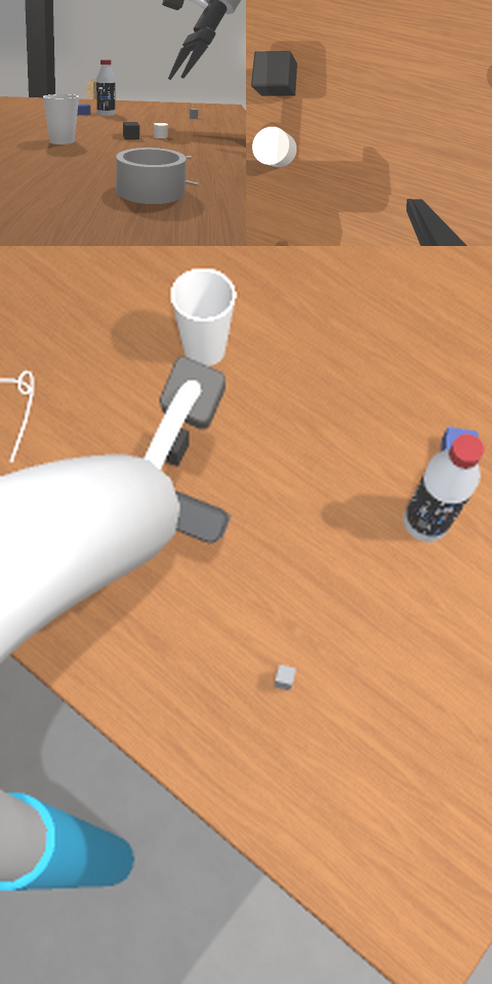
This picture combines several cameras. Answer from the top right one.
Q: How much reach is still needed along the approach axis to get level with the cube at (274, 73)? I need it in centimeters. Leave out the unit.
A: 13.5
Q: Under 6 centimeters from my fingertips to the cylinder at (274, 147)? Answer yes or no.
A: No
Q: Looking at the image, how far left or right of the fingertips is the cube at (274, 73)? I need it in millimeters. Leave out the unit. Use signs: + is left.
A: +34
